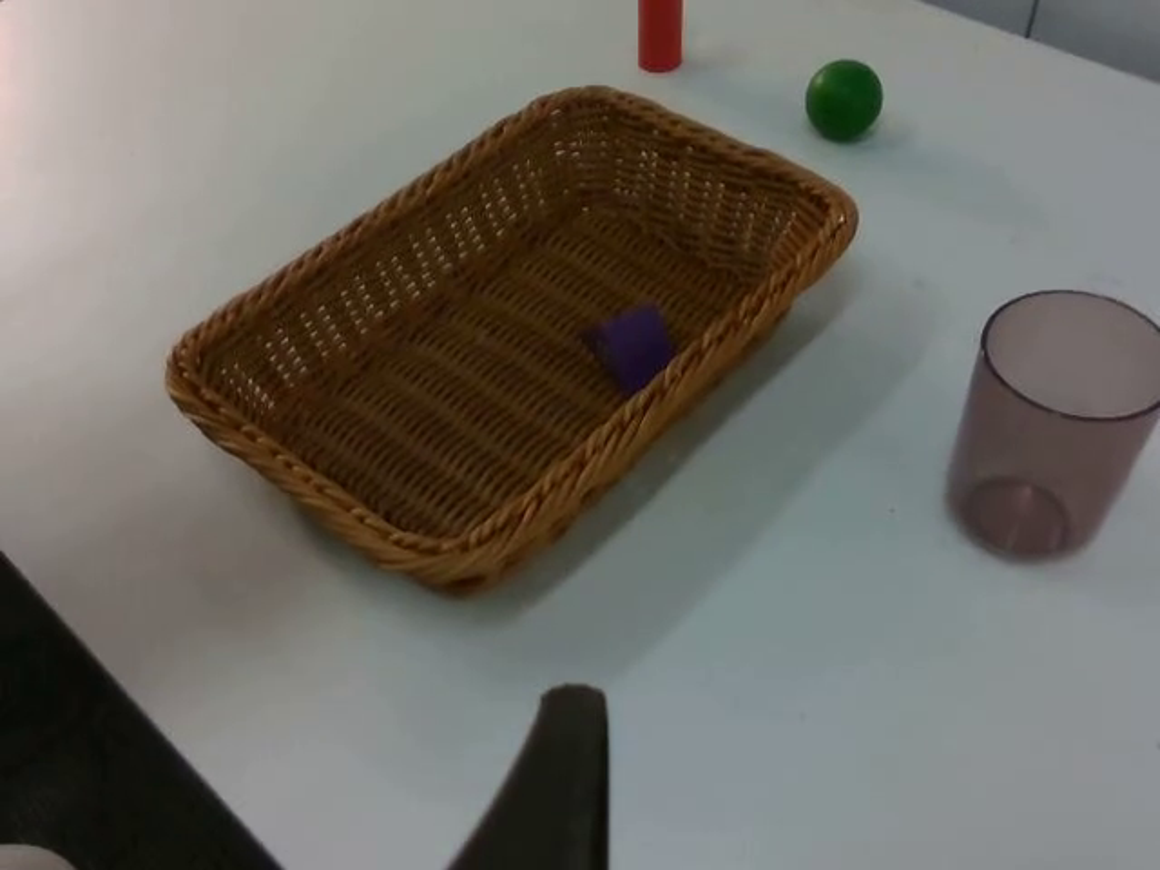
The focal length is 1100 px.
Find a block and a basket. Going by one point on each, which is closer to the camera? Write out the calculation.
Block: pixel (633, 347), depth ≈ 51.6 cm
Basket: pixel (328, 486), depth ≈ 42.9 cm
Compare the depths: 42.9 < 51.6
Closer to the camera: basket
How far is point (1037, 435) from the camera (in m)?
0.40
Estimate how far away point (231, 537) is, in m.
0.50
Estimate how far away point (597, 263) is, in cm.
59.8
